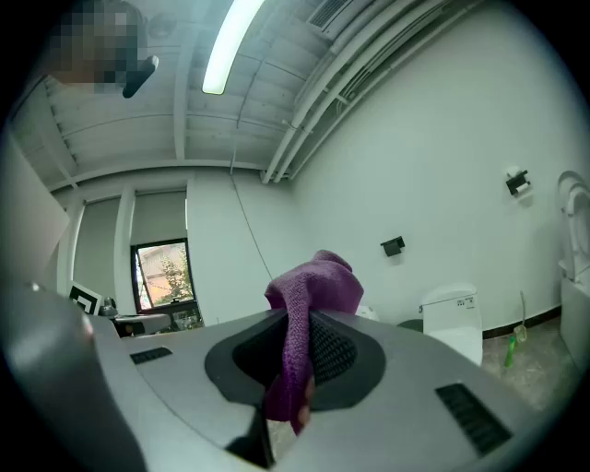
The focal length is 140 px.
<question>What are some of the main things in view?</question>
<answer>Cloth, toilet, window, ceiling light, wall-mounted holders, green-handled brush</answer>
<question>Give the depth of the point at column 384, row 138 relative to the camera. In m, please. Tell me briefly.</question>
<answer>Depth: 1.03 meters.</answer>
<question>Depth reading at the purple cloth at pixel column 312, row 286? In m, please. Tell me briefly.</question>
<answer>Roughly 0.11 meters from the viewpoint.</answer>
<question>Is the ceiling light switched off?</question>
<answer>No, the ceiling light is on.</answer>
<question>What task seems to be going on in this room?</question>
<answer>A gripper seems to be handling a cloth, perhaps to clean the bathroom.</answer>
